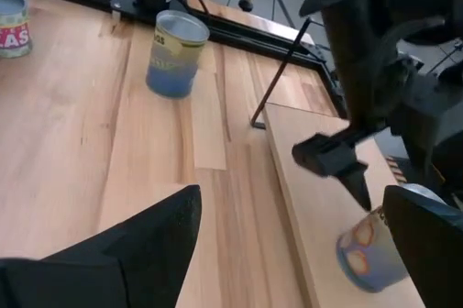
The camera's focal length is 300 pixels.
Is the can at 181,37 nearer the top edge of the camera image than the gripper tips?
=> Yes.
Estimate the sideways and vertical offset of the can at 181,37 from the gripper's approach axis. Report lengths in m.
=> 0.120 meters to the left; 0.051 meters up.
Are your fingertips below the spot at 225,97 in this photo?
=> Yes.
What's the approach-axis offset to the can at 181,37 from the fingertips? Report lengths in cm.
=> About 29.3 centimeters.
